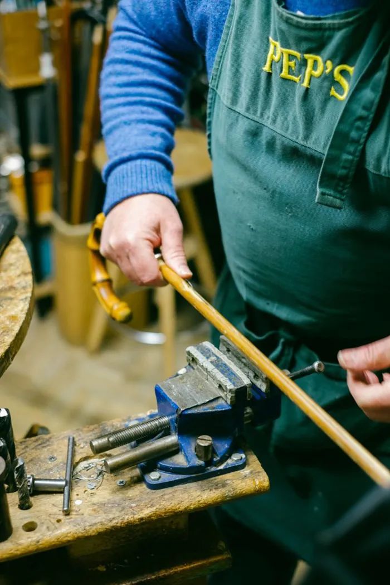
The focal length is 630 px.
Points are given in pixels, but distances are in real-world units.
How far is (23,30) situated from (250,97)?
163 centimetres

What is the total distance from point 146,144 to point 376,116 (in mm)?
483

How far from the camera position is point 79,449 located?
956 mm

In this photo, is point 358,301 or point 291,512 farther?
point 291,512

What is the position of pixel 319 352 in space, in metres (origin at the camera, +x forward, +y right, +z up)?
(1.11, 0.22, -0.11)

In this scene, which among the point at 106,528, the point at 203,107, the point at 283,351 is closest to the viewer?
the point at 106,528

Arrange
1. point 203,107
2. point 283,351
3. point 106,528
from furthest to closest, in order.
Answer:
point 203,107 > point 283,351 > point 106,528

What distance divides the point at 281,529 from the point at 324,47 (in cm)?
87

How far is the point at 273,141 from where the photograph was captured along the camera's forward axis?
0.92 m

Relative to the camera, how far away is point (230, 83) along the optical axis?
98 cm

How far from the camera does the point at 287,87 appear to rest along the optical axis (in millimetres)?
900

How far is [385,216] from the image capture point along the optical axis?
864mm

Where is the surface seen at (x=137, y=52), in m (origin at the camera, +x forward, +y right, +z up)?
(1.21, -0.11, 0.46)

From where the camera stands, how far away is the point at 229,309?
4.15 feet

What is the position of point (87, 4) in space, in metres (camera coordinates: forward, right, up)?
(2.21, -0.38, 1.01)

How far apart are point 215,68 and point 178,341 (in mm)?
1754

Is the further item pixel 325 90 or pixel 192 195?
pixel 192 195

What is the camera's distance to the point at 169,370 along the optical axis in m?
2.31

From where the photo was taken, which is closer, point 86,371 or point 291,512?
point 291,512

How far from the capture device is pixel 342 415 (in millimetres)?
1085

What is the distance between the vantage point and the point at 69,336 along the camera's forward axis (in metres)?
2.66

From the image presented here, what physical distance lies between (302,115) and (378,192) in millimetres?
150

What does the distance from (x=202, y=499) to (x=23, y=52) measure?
1.93 m
